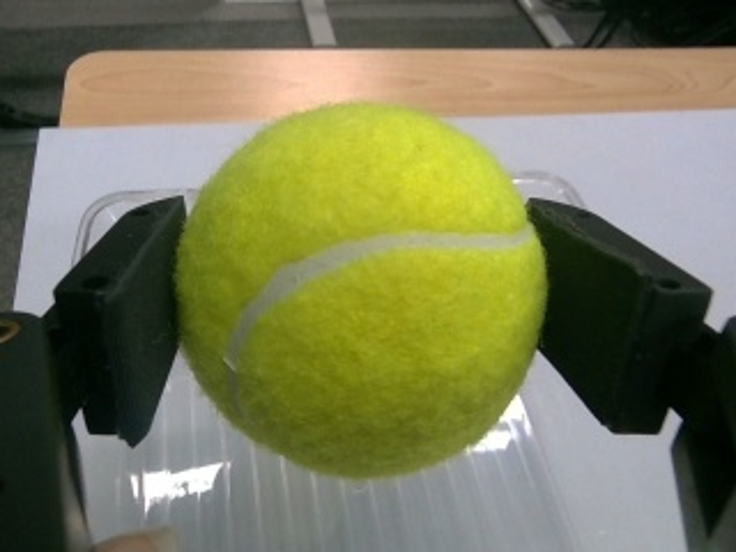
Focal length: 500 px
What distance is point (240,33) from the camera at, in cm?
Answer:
About 147.2 cm
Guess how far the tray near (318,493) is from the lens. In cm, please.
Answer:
About 17.5 cm
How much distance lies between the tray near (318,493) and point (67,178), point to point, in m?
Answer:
About 0.190 m
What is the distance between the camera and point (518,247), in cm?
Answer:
About 8.8 cm
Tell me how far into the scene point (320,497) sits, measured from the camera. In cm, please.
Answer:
About 17.4 cm
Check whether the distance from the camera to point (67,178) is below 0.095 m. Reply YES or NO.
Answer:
NO
